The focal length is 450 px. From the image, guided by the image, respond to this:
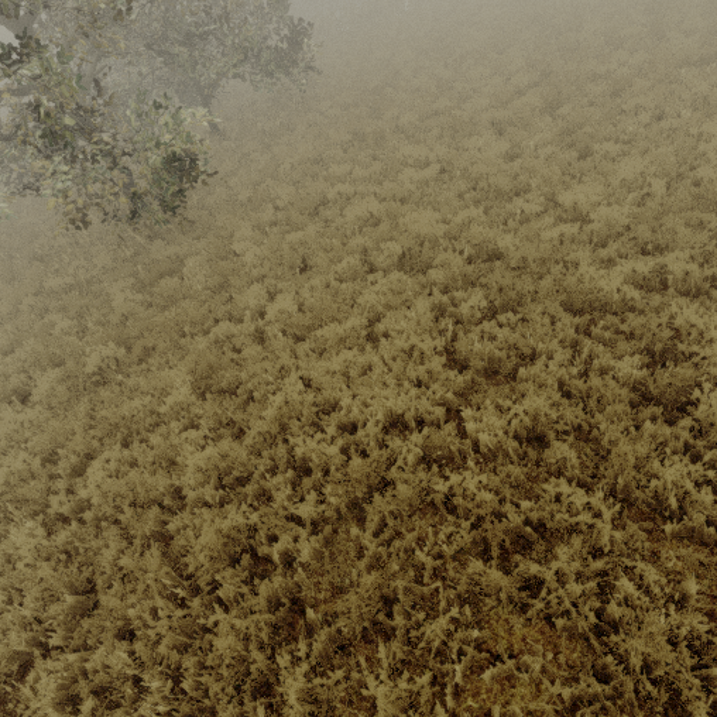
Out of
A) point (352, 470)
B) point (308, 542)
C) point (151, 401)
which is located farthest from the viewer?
point (151, 401)

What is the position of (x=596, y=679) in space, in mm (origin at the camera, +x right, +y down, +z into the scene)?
(1915, 2565, 3763)

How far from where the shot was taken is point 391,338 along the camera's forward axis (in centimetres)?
694

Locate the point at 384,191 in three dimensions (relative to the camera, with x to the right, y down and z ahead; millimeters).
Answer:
(593, -3789, 9953)

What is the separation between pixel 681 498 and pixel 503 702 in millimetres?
2418

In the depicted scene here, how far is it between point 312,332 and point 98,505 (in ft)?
12.3

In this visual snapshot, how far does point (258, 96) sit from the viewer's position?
21.1 meters

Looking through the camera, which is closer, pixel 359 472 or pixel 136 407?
pixel 359 472

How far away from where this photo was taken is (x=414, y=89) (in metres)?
16.4

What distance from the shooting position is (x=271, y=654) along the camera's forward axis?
4.38 m

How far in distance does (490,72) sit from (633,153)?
29.1 feet

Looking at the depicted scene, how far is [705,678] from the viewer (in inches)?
137

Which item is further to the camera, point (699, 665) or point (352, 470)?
point (352, 470)

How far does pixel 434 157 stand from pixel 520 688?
1044 cm

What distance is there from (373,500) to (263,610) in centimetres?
146

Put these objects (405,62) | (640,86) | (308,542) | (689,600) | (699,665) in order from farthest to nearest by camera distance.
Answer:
1. (405,62)
2. (640,86)
3. (308,542)
4. (689,600)
5. (699,665)

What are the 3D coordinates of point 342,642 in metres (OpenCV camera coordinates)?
(-0.15, 2.65, 4.40)

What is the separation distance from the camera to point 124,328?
9.11 meters

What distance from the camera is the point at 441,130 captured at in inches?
479

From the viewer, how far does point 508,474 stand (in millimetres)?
5059

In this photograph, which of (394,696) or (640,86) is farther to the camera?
(640,86)

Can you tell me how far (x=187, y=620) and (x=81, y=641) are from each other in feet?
4.10

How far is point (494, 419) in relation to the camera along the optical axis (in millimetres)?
5258
